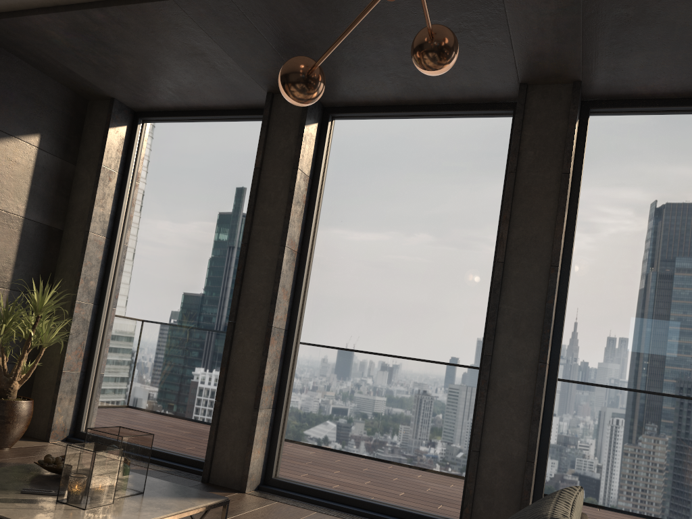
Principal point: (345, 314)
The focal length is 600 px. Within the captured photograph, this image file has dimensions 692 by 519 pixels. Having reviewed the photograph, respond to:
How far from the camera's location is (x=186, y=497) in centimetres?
266

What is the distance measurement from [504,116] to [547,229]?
1.00m

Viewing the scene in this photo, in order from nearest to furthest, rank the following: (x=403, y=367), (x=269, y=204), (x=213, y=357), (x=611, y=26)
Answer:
1. (x=611, y=26)
2. (x=403, y=367)
3. (x=269, y=204)
4. (x=213, y=357)

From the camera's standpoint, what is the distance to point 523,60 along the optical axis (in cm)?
365

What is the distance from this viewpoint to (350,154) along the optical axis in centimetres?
464

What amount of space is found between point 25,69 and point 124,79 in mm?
779

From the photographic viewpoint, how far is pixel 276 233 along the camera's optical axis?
448 centimetres

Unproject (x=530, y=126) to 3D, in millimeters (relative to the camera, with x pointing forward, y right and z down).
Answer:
(3888, 1204, -1222)

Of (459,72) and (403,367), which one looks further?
(403,367)

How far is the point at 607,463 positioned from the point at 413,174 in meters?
2.37

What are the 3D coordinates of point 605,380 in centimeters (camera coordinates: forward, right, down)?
(377, 164, 42)

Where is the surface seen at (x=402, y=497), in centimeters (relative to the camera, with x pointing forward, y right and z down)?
(414, 39, 127)

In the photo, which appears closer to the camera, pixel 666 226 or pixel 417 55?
pixel 417 55

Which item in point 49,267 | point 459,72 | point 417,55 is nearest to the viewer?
point 417,55

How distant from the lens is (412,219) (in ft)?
14.4

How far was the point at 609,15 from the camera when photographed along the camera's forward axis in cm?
310

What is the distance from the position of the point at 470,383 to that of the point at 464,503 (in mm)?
805

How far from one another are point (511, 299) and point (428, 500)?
148 centimetres

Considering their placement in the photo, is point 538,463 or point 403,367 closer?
point 538,463

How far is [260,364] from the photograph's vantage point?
4.34 meters

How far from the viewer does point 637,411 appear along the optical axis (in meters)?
3.68

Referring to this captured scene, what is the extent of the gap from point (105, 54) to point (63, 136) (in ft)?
3.52

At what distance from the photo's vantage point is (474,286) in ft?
13.6
